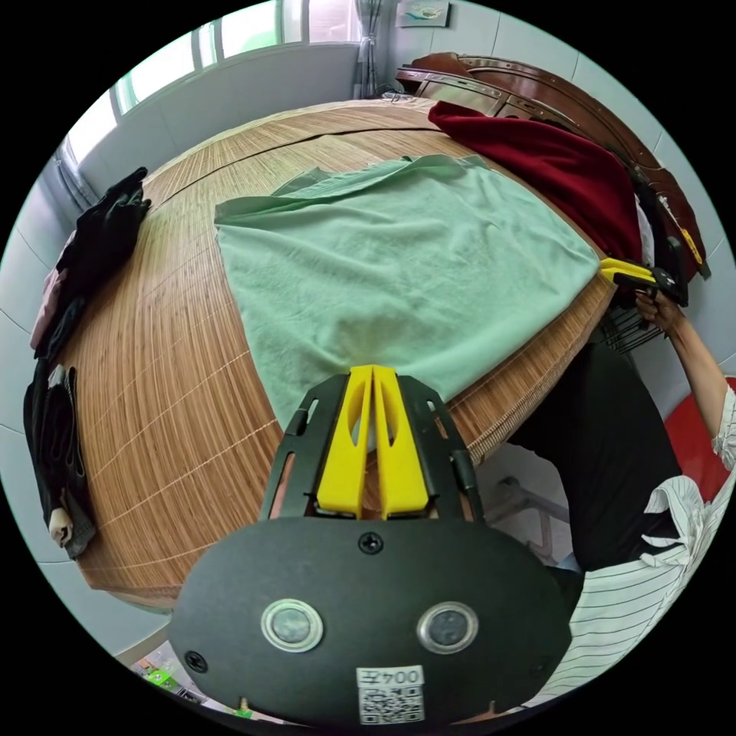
Measured from the camera, point (499, 404) is two hundred millimetres away.
Point (381, 184) lies at roughly three hundred millimetres from the camera.
The distance from the camera to point (460, 274) exceeds that to point (410, 455) by one hundred sixty-seven millimetres.
The z-distance from the camera to point (446, 470) is seventy millimetres.
The z-distance from the camera to point (348, 483) is sixty-six millimetres.
The vector from point (381, 184) to point (348, 483) has a length of four hundred forty-eight millimetres.
From where the picture was taken, point (246, 211) is about two hundred thirty-nine millimetres away.
The actual distance between point (446, 470) and point (460, 274) is close to two hundred fifty-two millimetres.
